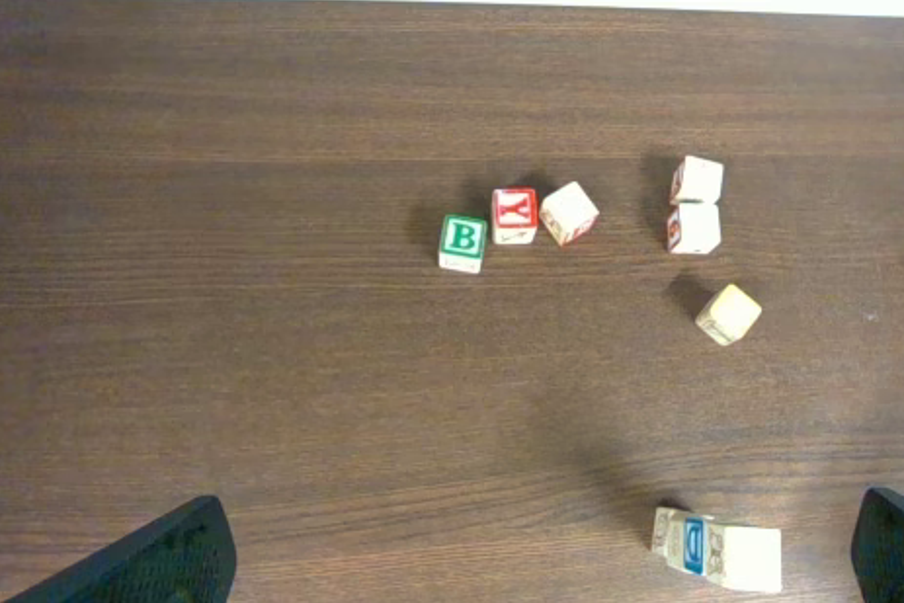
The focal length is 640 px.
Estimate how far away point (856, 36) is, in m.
0.593
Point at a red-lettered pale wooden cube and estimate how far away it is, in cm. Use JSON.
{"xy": [514, 201], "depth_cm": 45.6}
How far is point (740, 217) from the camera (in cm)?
51.9
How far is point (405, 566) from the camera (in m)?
0.407
